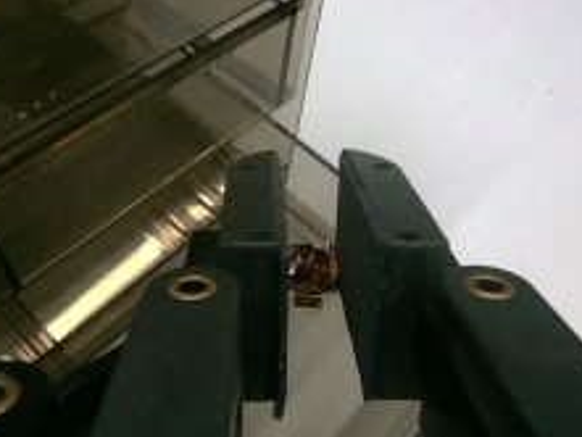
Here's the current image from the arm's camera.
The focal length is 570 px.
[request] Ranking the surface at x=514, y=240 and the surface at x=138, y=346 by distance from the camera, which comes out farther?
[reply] The surface at x=514, y=240 is further.
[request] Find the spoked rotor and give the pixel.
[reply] I can't tell, because I don't see any spoked rotor.
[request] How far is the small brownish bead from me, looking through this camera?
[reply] That's 3.8in.
